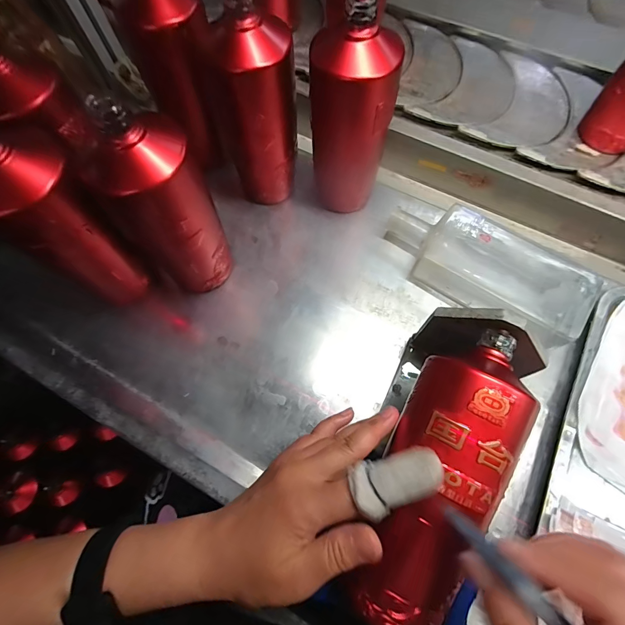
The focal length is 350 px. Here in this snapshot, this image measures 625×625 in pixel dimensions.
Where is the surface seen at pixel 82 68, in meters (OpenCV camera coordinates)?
(-0.332, -0.352, 0.505)

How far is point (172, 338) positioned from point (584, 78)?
25.74 inches

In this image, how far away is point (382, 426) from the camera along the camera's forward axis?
26.1 centimetres

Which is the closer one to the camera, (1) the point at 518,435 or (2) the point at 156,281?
(1) the point at 518,435

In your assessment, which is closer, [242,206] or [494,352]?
[494,352]

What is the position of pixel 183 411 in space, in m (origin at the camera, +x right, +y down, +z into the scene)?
(-0.136, 0.104, 0.369)

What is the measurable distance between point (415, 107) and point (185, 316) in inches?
16.25

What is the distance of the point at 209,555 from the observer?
224mm

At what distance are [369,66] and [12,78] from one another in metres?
0.31

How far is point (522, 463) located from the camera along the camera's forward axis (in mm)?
353

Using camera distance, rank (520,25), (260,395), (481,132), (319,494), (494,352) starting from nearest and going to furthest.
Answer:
(319,494), (494,352), (260,395), (481,132), (520,25)

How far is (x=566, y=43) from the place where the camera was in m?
0.51

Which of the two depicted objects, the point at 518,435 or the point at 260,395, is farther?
the point at 260,395

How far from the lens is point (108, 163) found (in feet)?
0.85

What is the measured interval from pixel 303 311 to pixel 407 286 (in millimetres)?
129

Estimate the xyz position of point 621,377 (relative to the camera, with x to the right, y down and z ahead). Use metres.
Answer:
(0.322, 0.068, 0.366)

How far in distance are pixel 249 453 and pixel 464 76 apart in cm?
58.0

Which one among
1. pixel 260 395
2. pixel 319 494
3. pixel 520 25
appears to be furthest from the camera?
pixel 520 25

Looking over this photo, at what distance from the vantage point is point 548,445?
34.6cm

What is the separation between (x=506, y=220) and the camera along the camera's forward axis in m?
0.49

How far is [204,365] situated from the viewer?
0.39 meters

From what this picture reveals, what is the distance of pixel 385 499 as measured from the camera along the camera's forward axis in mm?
208

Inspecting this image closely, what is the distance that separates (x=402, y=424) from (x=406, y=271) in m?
0.22
